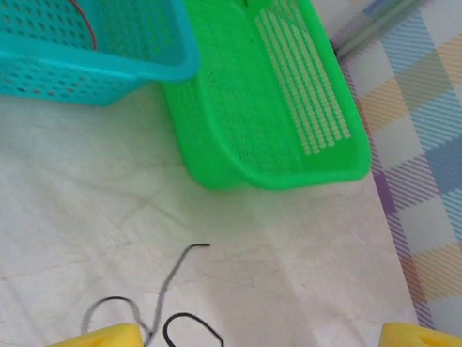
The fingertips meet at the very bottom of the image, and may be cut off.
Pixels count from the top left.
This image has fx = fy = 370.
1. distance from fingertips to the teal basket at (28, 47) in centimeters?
22.1 centimetres
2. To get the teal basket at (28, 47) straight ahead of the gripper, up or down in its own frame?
up
